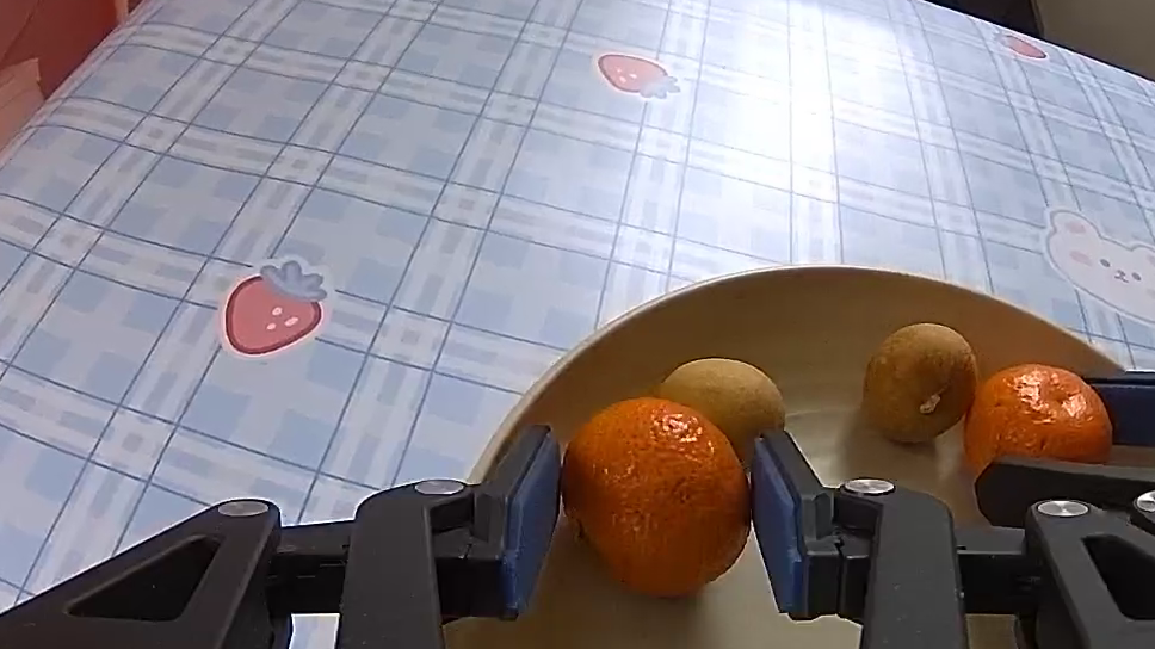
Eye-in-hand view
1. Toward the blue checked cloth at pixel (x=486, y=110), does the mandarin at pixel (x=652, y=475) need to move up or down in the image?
Up.
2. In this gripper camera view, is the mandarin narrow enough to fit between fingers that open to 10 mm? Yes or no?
No.
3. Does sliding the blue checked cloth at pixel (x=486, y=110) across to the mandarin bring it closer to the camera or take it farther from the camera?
Closer.
